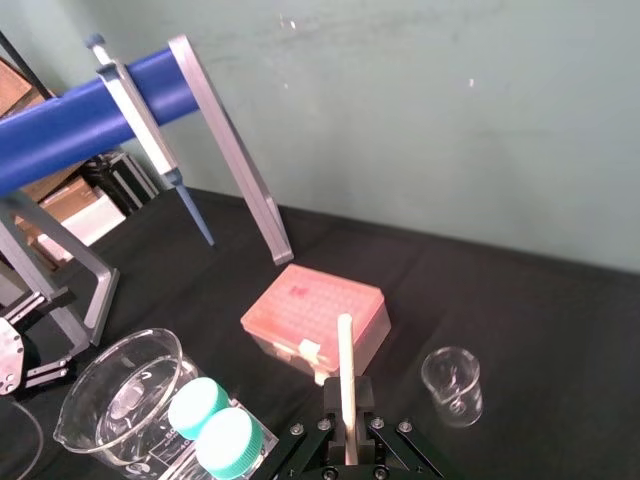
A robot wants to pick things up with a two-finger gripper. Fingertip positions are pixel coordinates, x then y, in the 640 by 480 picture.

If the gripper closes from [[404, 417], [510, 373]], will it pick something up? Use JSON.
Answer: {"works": true}

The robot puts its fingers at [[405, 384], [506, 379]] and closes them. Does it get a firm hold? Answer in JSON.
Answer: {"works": true}

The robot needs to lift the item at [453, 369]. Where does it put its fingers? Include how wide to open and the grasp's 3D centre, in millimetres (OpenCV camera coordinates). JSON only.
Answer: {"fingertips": [[415, 397], [496, 385]], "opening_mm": 60, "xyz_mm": [98, 109, 294]}

